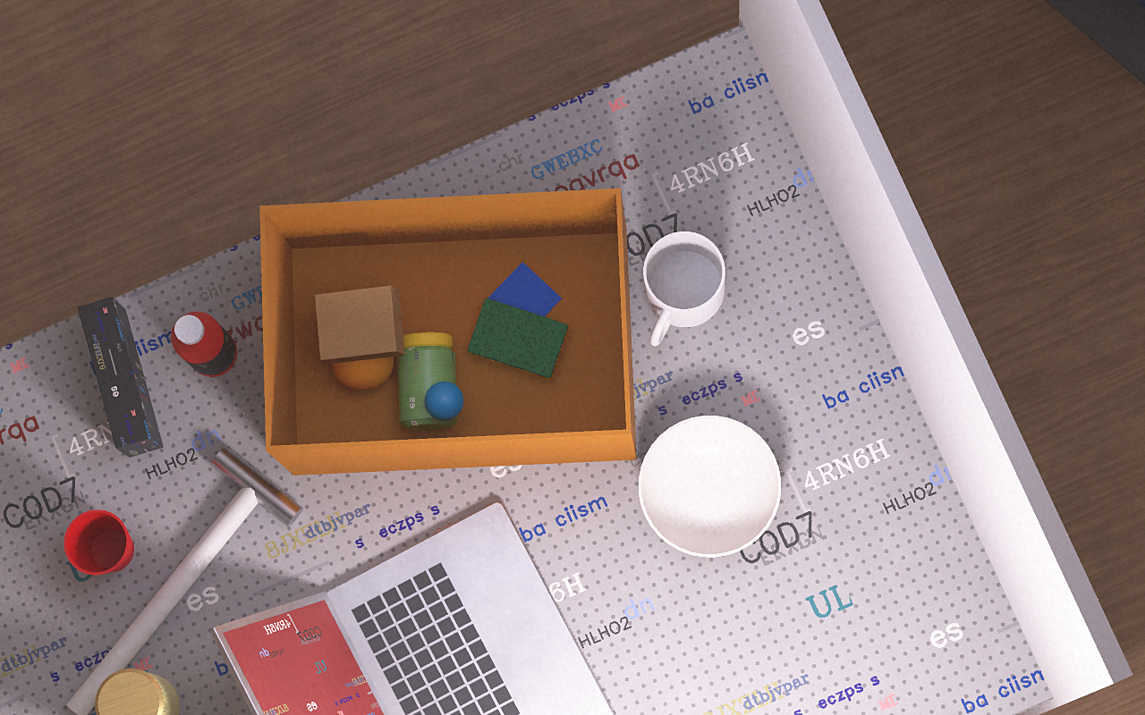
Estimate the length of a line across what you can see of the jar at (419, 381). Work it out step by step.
Actual size ≈ 6.2 cm
Edge pixels: (398, 382), (455, 380)
Size in the image = √((455 − 398)² + (382 − 380)²) = 57 px
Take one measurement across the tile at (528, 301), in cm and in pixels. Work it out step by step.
Actual size ≈ 5.9 cm
Edge pixels: (505, 280), (544, 316)
Size in the image = √((544 − 505)² + (316 − 280)²) = 53 px
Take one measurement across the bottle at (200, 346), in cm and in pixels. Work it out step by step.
Actual size ≈ 5.3 cm
Edge pixels: (186, 361), (221, 326)
Size in the image = √((221 − 186)² + (361 − 326)²) = 49 px
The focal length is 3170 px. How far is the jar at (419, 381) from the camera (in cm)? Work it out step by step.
Distance from the camera = focal length × actual size ÷ size in the image = 3170 × 6.2 ÷ 57 = 344.8 cm
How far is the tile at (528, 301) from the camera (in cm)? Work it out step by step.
Distance from the camera = focal length × actual size ÷ size in the image = 3170 × 5.9 ÷ 53 = 352.9 cm
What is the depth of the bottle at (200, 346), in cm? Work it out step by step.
Distance from the camera = focal length × actual size ÷ size in the image = 3170 × 5.3 ÷ 49 = 342.9 cm
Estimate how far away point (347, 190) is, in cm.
422.0
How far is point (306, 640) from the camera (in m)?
3.406
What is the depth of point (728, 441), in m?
3.473
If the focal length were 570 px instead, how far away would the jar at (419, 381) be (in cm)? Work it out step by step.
Distance from the camera = focal length × actual size ÷ size in the image = 570 × 6.2 ÷ 57 = 62.0 cm
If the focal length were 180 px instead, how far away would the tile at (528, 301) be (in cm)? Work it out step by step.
Distance from the camera = focal length × actual size ÷ size in the image = 180 × 5.9 ÷ 53 = 20.0 cm
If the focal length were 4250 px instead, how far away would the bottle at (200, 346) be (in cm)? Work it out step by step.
Distance from the camera = focal length × actual size ÷ size in the image = 4250 × 5.3 ÷ 49 = 459.7 cm
